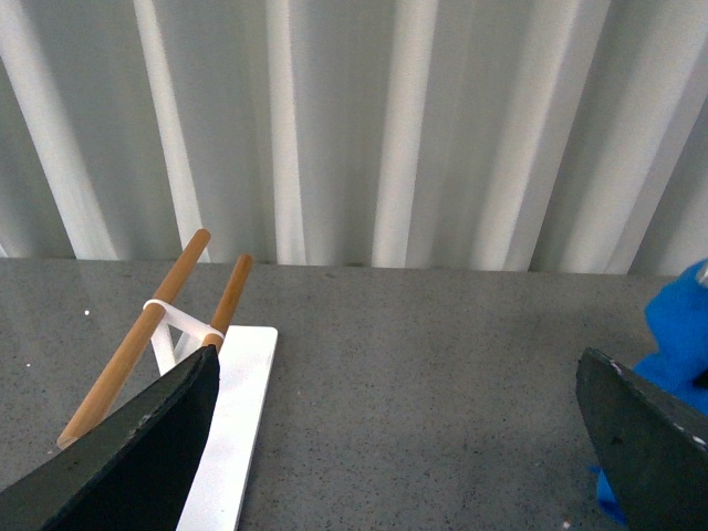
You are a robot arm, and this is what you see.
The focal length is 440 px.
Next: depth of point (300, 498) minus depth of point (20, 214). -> -28cm
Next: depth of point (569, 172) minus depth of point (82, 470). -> 56cm
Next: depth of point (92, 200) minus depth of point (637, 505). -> 51cm
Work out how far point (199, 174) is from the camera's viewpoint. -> 57cm
